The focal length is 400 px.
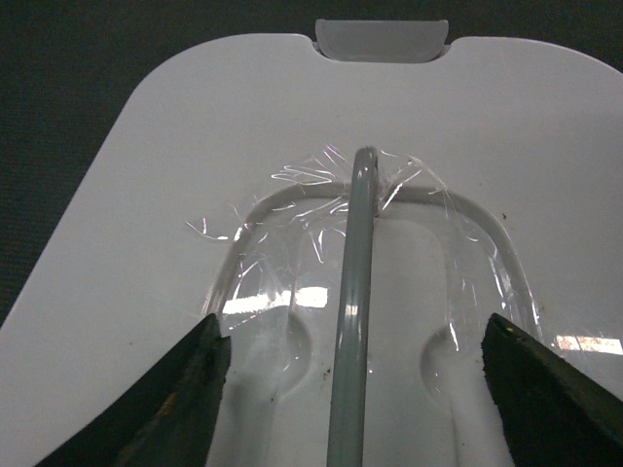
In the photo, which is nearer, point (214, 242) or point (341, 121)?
point (214, 242)

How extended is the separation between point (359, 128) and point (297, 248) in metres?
0.063

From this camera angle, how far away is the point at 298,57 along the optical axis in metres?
0.197

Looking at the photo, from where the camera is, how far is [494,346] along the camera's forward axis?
3.65 inches

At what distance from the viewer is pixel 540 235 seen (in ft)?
0.437

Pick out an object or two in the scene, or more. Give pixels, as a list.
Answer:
- clear handle (352, 293)

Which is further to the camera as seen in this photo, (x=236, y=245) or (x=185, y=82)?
(x=185, y=82)

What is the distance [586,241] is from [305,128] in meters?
0.113

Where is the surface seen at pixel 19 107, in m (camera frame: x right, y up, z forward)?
(-0.145, 0.065, 0.189)

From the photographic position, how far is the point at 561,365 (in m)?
0.077

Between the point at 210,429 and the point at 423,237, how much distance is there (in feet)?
0.293

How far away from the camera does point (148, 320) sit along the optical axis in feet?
0.401

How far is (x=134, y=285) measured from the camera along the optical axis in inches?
5.09

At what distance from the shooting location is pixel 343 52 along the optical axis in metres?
0.197

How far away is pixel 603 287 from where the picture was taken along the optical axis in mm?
122

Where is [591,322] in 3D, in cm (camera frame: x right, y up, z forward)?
(8.0, -2.4, 11.5)

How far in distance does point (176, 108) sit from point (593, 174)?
0.177 metres

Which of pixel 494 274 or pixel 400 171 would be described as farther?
pixel 400 171
